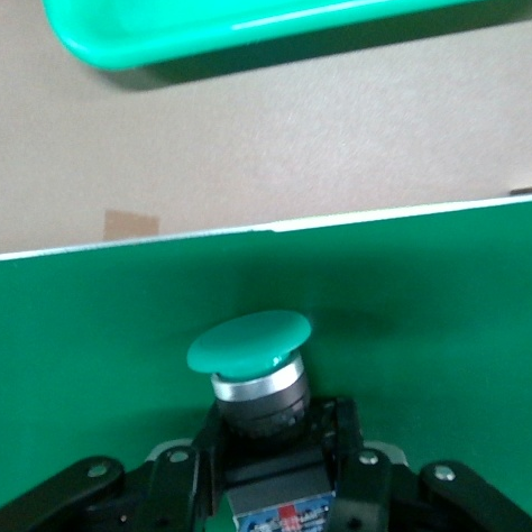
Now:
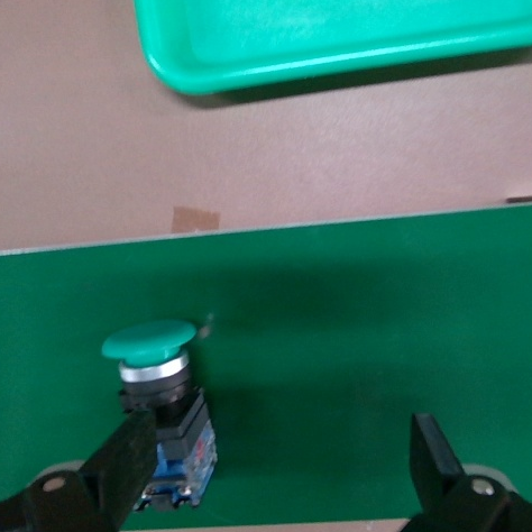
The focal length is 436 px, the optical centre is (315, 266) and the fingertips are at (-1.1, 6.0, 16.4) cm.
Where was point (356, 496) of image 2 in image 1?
out of view
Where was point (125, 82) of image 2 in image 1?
[40, 61]
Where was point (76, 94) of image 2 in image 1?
out of view
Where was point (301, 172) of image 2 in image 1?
[254, 164]
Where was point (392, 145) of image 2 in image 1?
[364, 128]
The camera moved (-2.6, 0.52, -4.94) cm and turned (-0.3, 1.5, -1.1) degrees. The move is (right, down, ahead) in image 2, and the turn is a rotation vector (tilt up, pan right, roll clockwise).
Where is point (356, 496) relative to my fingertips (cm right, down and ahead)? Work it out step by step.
In image 1: out of view, so can't triangulate
Depth by eye ≈ 21.1 cm
Right of the camera = (x - centre x) · depth / focal length = (356 - 315) · 21.1 / 436 = 2.0 cm
Down from the camera = (y - centre y) · depth / focal length = (496 - 266) · 21.1 / 436 = 11.1 cm
Offset = (right, down, depth) - fingertips = (2.0, 11.1, 21.1) - (-1.1, 6.0, 16.4) = (3.1, 5.1, 4.7) cm
Between the fingers? no
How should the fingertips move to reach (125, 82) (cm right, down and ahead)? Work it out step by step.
In image 1: (40, 61)
Lens distortion: small
Without the rotation = (40, 61) rotated by (0.3, -1.5, 1.1) degrees = (27, 49)
Parallax in x = 27 - 125 = -98 px
Pixels from centre = 27 - 315 = -288 px
Depth = (focal length · move right - pixels from centre · move ahead) / parallax = (436 · (-2.6) - (-288) · (-4.94)) / (-98) = (-1133.6 - 1422.72) / (-98) = -2556.32 / (-98) = 26.1 cm
Right of the camera ≈ -11.5 cm
Down from the camera ≈ -11.1 cm
Offset = (right, down, depth) - fingertips = (-11.5, -11.1, 26.1) - (-1.1, 6.0, 16.4) = (-10.4, -17.1, 9.7) cm
Between the fingers? no
